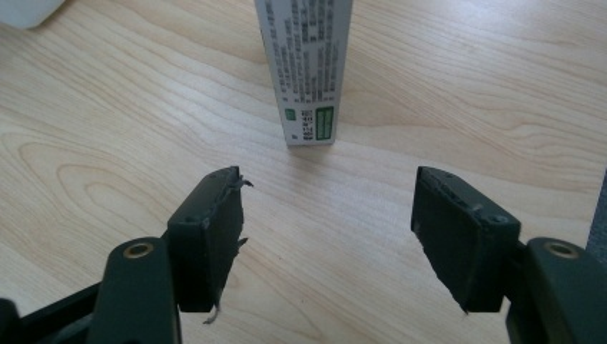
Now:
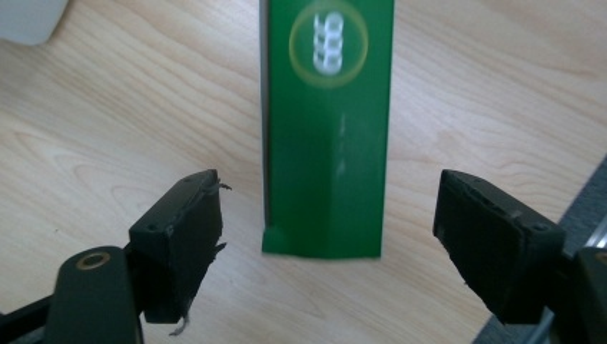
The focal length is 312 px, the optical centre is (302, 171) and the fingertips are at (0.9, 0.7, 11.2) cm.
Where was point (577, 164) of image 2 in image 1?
[594, 123]
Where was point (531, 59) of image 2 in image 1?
[507, 33]
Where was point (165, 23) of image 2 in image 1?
[155, 15]
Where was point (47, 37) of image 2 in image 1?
[37, 24]
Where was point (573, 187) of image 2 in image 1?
[601, 146]
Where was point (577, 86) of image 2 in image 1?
[561, 53]
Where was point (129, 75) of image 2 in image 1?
[111, 56]
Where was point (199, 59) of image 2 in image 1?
[184, 41]
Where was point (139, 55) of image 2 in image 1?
[125, 40]
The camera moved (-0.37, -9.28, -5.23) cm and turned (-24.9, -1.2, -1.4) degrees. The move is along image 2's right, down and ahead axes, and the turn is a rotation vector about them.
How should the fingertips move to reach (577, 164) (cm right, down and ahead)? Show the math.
Same point in image 1: (594, 123)
Lens distortion: small
Corrected for the turn = (594, 123) rotated by (24.9, 1.2, 1.4) degrees = (665, -30)
Parallax in y = -30 - 164 = -194 px
Pixels from centre = -30 - 171 = -201 px
Depth = (focal length * move down - pixels from centre * move ahead) / parallax = (312 * (-9.28) - (-201) * (-5.23)) / (-194) = (-2895.36 - 1051.23) / (-194) = -3946.59 / (-194) = 20.3 cm
Right of the camera = (x - centre x) * depth / focal length = (577 - 302) * 20.3 / 312 = 17.9 cm
Down from the camera = (y - centre y) * depth / focal length = (164 - 171) * 20.3 / 312 = -0.5 cm
Offset = (right, down, depth) - fingertips = (17.9, -0.5, 20.3) - (0.9, 0.7, 11.2) = (17.0, -1.2, 9.1) cm
Would closing now pinch that exact spot? no
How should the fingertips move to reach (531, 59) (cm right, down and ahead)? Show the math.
Same point in image 1: (507, 33)
Lens distortion: small
Corrected for the turn = (507, 33) rotated by (24.9, 1.2, 1.4) degrees = (605, -182)
Parallax in y = -182 - 59 = -241 px
Pixels from centre = -182 - 171 = -353 px
Depth = (focal length * move down - pixels from centre * move ahead) / parallax = (312 * (-9.28) - (-353) * (-5.23)) / (-241) = (-2895.36 - 1846.19) / (-241) = -4741.55 / (-241) = 19.7 cm
Right of the camera ~ 14.6 cm
Down from the camera ~ -7.2 cm
Offset = (right, down, depth) - fingertips = (14.6, -7.2, 19.7) - (0.9, 0.7, 11.2) = (13.7, -7.9, 8.5) cm
Would closing now pinch that exact spot? no
